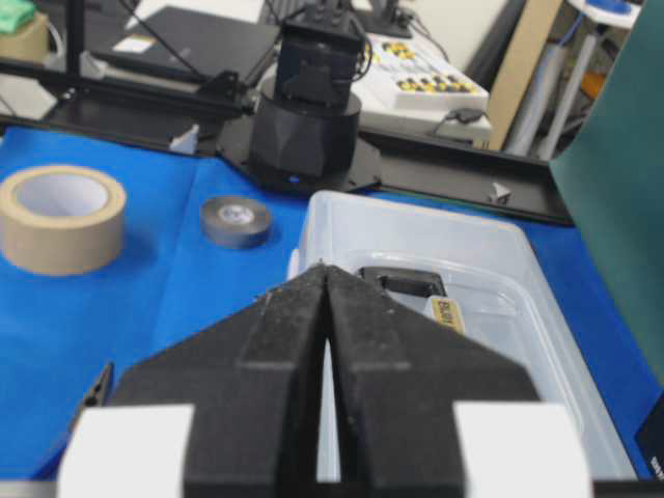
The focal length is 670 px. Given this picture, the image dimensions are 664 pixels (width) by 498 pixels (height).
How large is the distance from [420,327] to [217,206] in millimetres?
553

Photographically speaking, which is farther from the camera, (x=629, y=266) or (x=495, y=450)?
(x=629, y=266)

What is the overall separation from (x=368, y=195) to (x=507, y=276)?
240mm

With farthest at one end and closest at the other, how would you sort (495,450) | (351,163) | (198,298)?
(351,163) > (198,298) > (495,450)

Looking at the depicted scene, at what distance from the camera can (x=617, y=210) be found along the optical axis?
1.986 feet

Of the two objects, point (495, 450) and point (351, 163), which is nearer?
point (495, 450)

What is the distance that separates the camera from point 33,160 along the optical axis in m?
0.721

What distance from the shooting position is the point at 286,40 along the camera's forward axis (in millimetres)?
671

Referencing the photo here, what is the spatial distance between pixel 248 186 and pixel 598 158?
35.8cm

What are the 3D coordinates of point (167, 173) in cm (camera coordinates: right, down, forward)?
(-17.3, -9.2, 73.0)

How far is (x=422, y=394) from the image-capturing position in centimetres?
8.9

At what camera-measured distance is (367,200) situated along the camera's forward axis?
56.8 cm

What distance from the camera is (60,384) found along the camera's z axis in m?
0.470

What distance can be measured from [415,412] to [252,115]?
0.829 metres

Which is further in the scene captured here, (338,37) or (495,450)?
(338,37)

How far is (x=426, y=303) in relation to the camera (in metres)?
0.507

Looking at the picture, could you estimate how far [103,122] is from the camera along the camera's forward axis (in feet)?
2.709

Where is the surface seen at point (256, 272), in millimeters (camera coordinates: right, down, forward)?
(-63, 12, 596)

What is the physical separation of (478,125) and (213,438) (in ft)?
3.510

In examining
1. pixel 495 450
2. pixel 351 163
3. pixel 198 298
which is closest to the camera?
pixel 495 450

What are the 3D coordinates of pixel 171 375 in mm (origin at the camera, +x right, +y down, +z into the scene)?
(-22, 17, 96)

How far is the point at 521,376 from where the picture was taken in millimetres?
94

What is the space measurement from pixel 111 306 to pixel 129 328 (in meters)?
0.032
